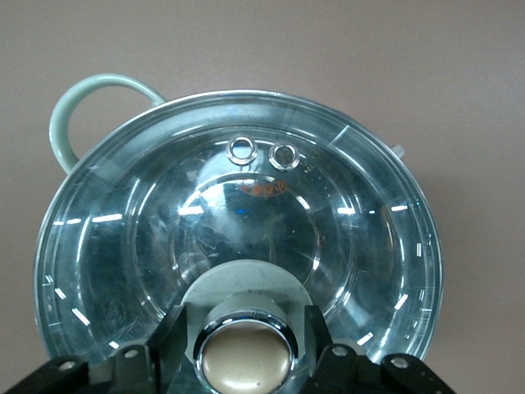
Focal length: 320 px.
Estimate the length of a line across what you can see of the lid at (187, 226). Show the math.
True span ~ 22.7 cm
Endpoints: (42, 227), (434, 226)
Span in pixels = sqrt((434 - 42)**2 + (227 - 226)**2) = 392 px
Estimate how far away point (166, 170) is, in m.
0.203
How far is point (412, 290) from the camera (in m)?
0.202
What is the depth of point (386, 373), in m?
0.101
